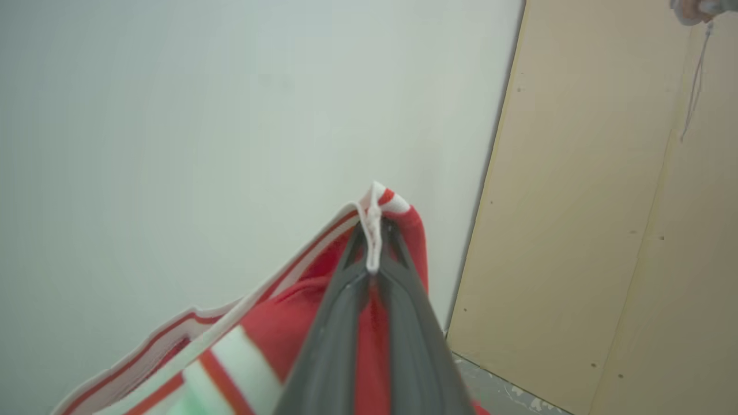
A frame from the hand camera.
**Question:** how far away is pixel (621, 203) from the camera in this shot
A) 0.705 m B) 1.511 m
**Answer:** A

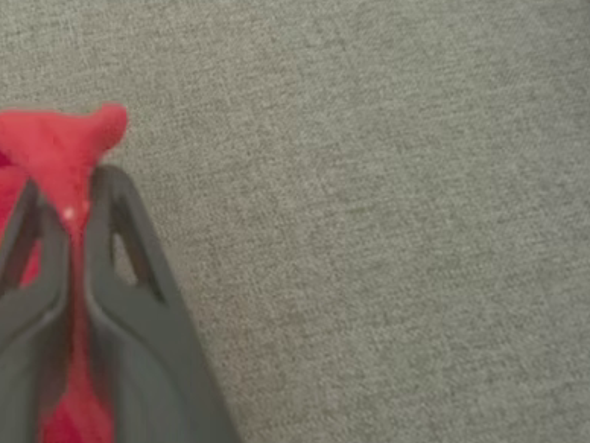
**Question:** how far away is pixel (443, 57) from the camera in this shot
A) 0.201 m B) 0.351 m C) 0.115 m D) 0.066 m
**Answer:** A

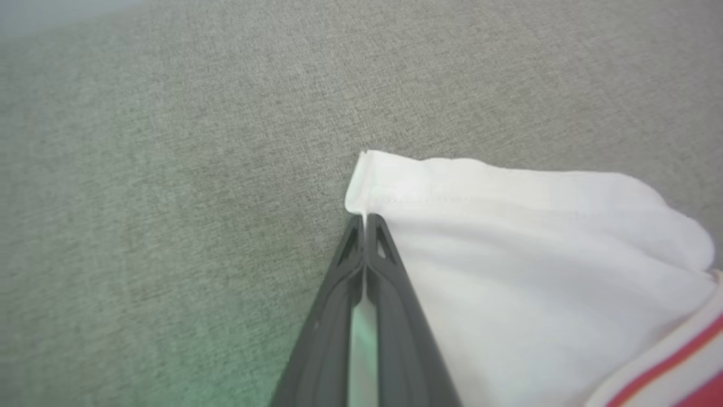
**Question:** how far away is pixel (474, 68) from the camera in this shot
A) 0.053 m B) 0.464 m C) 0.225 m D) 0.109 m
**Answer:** D

